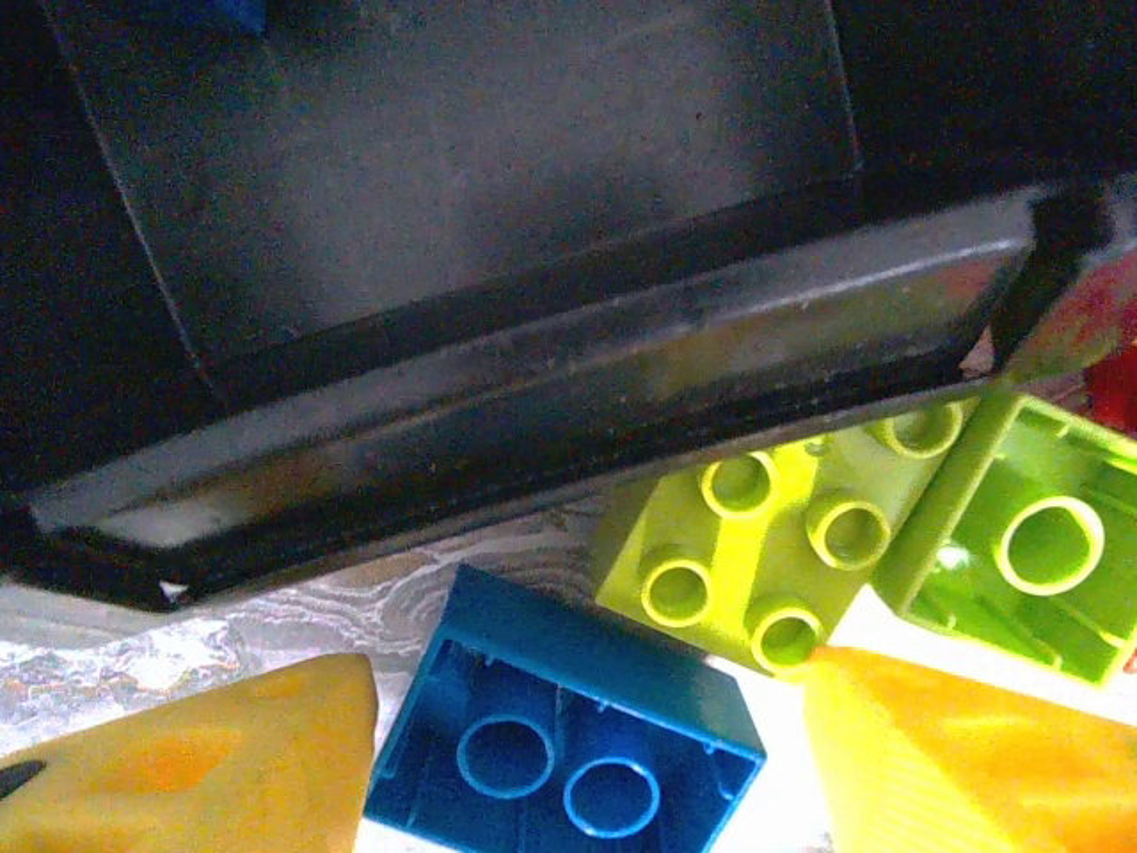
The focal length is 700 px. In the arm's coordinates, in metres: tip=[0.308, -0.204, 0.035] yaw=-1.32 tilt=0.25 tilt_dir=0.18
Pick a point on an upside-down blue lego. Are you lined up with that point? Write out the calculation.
Upside-down blue lego: pixel (569, 711)
Where the gripper would land: (587, 689)
Error right in the picture ≈ -0.003 m
Error up in the picture ≈ -0.009 m
Picture right, in the arm's axes = (cos(yaw), sin(yaw)) = (cos(-1.32), sin(-1.32)) = (0.248, -0.969)
Picture up, in the arm's axes = (-sin(yaw), cos(yaw)) = (0.969, 0.248)
Move = error right · picture right + error up · picture up = -0.003 · (0.248, -0.969) + (-0.009) · (0.969, 0.248) = (-0.009, 0.001) m
Goal = tip + move = (0.308, -0.204) + (-0.009, 0.001) = (0.299, -0.203) m
Distance to move = √((-0.009)² + 0.001²) = 0.009 m
Lined up (within 0.02 m)? 0.009 < 0.02, so yes
